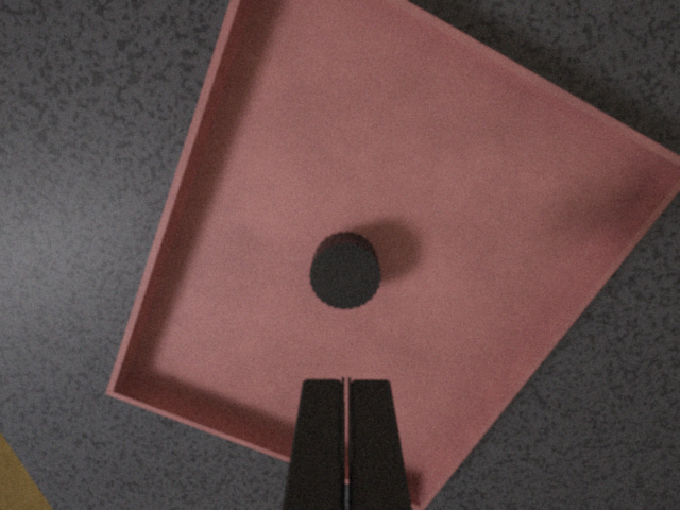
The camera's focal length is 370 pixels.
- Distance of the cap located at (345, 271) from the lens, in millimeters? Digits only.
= 208
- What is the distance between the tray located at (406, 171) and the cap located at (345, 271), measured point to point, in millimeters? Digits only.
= 68
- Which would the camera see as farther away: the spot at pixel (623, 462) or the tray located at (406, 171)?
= spot at pixel (623, 462)
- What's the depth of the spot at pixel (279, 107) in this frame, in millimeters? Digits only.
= 202
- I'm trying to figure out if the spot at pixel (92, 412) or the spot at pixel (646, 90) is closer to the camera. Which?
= spot at pixel (646, 90)
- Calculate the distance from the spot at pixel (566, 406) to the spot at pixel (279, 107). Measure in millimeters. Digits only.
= 286
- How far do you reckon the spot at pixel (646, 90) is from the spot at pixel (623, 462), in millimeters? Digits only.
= 272
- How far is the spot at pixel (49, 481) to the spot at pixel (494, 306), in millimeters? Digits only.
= 386
